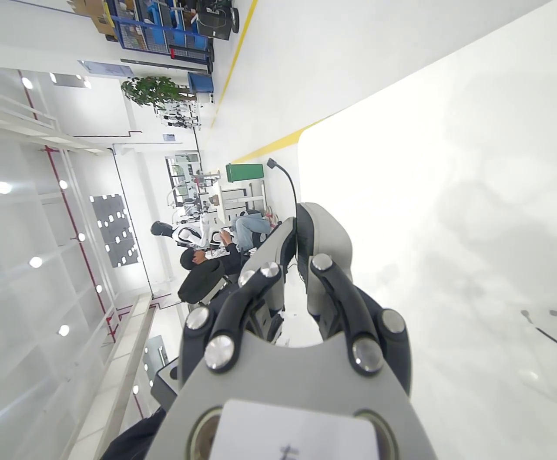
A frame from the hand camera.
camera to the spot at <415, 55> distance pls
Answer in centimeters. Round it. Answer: 84 centimeters
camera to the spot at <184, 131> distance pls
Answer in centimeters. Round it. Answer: 557 centimeters
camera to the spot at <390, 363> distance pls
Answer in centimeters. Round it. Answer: 6 centimeters
